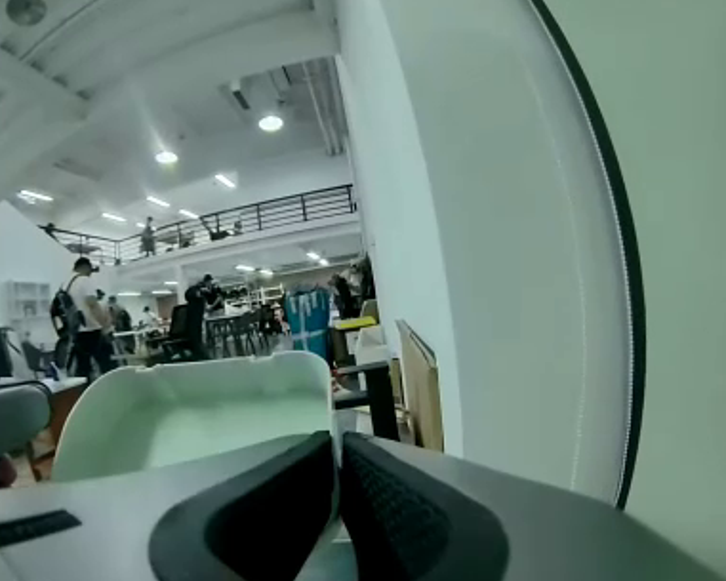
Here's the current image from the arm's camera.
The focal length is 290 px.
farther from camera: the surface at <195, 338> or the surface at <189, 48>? The surface at <195, 338>.
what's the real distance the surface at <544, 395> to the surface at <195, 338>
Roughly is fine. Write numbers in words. Two thousand nine hundred twenty-one millimetres.
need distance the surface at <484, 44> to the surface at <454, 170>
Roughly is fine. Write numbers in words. Two hundred two millimetres.
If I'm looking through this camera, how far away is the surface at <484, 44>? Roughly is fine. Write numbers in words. Two hundred ninety-five millimetres.
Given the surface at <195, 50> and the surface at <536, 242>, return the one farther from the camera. The surface at <195, 50>.
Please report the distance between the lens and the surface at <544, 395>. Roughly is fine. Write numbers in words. Two hundred ninety-eight millimetres.
